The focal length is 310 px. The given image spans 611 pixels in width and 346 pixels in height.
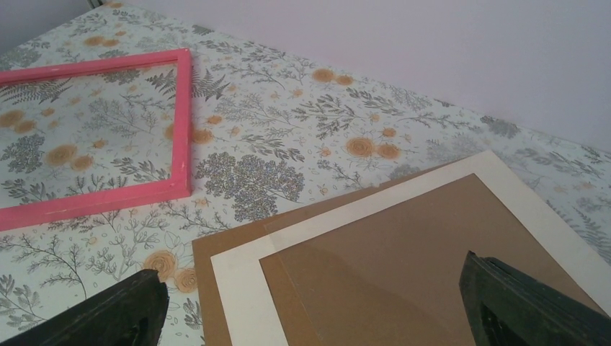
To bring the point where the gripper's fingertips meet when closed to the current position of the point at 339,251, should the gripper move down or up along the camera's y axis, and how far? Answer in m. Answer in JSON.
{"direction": "down", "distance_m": 0.052}

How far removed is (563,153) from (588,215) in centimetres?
10.4

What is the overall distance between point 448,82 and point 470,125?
7.7 cm

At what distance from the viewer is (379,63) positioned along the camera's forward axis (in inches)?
20.71

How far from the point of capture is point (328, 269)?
0.34 m

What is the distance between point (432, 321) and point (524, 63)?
0.36 m

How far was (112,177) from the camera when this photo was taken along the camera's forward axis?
428 millimetres

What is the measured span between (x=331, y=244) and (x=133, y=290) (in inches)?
11.57

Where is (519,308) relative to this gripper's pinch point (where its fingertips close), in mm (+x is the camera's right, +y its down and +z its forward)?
(46, -4, -26)

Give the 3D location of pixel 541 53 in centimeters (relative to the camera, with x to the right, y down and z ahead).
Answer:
(30.6, -15.9, 39.9)

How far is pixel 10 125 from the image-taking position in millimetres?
495

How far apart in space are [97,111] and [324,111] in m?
0.38

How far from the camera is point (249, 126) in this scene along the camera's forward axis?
484mm

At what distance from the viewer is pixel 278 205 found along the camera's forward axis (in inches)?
15.61

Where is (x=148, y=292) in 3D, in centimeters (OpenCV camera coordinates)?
(-4.4, 3.3, 8.6)

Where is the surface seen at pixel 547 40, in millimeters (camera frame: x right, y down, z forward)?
(303, -170, 384)

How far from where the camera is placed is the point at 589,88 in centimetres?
40.0

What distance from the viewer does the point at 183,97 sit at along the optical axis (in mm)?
501

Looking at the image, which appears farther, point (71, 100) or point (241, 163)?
point (71, 100)

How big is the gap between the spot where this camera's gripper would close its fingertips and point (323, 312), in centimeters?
24.3

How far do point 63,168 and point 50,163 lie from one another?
2.5cm

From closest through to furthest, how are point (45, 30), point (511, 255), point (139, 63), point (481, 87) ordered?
point (511, 255) < point (481, 87) < point (139, 63) < point (45, 30)

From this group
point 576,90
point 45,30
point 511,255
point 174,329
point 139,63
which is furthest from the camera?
point 45,30

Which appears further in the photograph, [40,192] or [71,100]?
[71,100]

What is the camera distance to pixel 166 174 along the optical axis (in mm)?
430

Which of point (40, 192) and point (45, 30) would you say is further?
point (45, 30)

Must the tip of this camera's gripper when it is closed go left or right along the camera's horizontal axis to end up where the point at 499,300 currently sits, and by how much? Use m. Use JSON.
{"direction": "right", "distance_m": 0.046}
